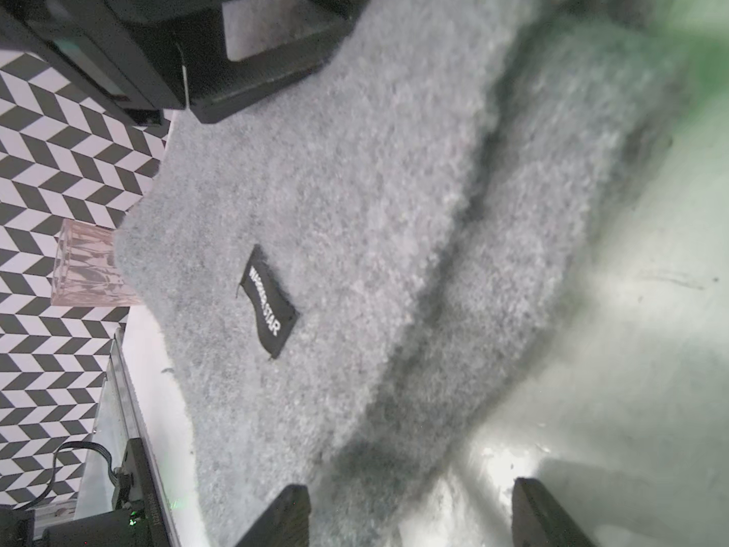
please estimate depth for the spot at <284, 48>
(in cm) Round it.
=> 12
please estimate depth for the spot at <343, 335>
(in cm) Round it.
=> 10
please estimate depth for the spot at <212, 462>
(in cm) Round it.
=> 16
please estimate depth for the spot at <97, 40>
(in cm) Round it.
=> 10
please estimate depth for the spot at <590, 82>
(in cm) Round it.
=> 7
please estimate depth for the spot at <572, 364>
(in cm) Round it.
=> 8
